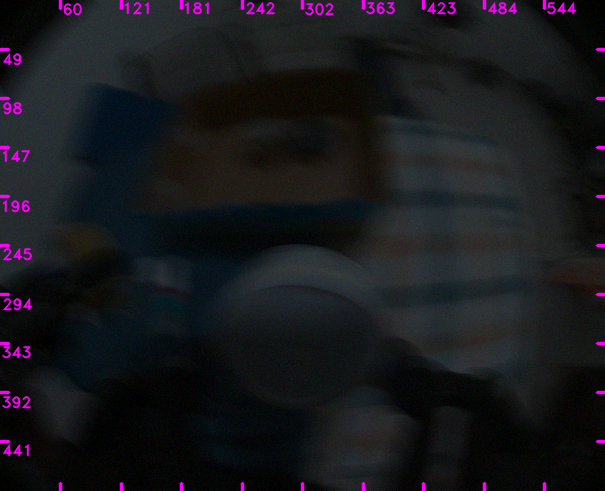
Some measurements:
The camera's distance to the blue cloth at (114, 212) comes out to 41.9cm.
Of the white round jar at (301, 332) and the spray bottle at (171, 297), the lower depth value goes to the white round jar.
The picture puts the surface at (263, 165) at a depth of 37.2cm.
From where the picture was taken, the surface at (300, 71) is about 27.9cm away.
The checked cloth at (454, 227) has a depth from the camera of 29.2cm.
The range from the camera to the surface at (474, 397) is 5.3cm.
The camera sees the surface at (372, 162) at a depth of 29.9cm.
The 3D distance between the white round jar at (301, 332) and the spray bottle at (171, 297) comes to 32.6cm.
